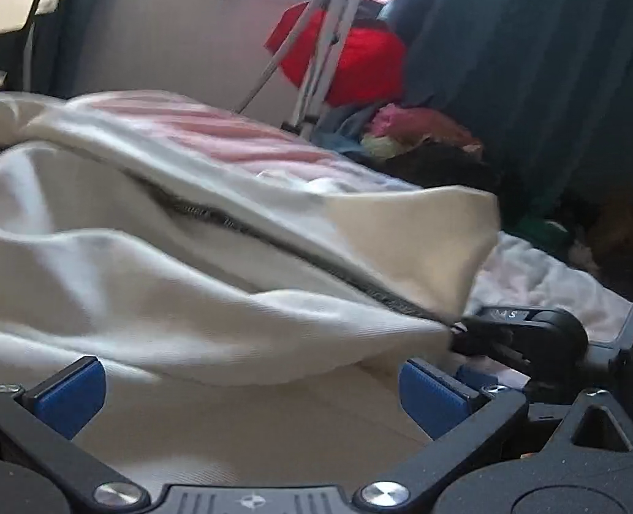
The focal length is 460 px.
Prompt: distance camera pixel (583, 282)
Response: Around 66.8 cm.

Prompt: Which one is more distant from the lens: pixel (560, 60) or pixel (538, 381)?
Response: Pixel (560, 60).

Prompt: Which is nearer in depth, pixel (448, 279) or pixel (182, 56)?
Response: Pixel (448, 279).

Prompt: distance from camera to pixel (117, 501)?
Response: Around 5.6 cm.

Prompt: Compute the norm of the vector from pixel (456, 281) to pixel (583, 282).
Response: Around 48.4 cm.

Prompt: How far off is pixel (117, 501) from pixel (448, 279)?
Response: Around 30.0 cm.

